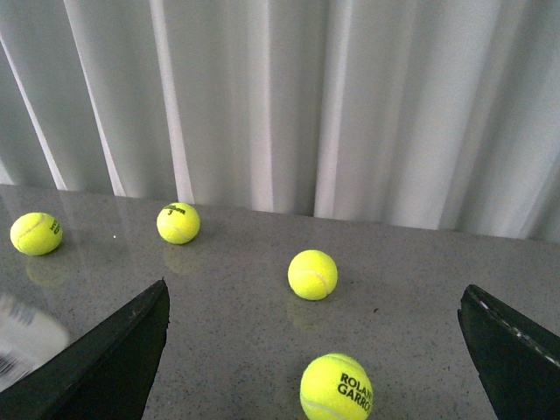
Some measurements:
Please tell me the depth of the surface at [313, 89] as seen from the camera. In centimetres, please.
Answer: 57 cm, roughly.
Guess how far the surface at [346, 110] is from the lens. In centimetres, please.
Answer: 55 cm from the camera.
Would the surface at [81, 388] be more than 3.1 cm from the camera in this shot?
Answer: yes
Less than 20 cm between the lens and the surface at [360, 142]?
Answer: no
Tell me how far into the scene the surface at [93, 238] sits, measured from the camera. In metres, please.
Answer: Estimated at 0.60 m.
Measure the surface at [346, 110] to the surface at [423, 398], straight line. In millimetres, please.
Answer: approx 409 mm
